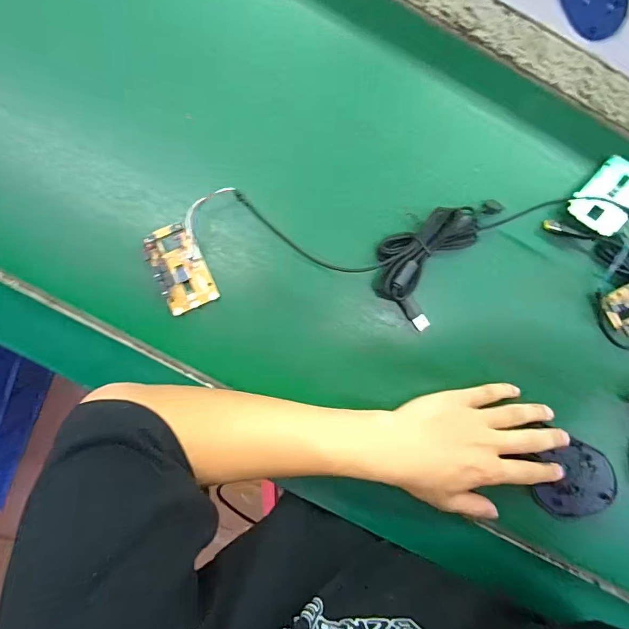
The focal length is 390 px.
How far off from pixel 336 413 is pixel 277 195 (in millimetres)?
293

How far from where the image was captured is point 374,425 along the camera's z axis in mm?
345

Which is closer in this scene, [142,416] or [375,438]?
[142,416]

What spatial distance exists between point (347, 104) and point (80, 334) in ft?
1.221

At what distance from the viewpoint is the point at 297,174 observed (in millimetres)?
476

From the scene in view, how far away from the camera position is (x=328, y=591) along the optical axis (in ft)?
0.832

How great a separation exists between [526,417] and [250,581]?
272 millimetres

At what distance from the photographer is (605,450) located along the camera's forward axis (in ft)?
1.312

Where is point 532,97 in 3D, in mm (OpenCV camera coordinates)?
(210, -209, 357)

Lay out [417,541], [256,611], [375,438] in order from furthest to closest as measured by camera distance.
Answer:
[417,541] > [375,438] > [256,611]

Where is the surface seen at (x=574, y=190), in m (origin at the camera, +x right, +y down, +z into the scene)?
(0.255, -0.123, 0.370)

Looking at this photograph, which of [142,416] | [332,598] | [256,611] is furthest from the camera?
[142,416]

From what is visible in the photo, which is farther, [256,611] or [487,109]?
[487,109]

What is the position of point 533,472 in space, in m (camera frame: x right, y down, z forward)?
(0.201, 0.144, 0.362)

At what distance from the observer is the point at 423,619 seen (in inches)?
9.83

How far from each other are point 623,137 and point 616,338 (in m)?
0.205

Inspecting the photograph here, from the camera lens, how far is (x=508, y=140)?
14.18 inches

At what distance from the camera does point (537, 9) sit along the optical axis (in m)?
0.369

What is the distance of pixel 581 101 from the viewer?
14.76 inches

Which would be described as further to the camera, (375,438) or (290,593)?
(375,438)

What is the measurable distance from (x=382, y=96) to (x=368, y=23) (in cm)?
6.7

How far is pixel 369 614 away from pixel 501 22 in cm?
51.0

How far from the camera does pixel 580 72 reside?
0.372 meters
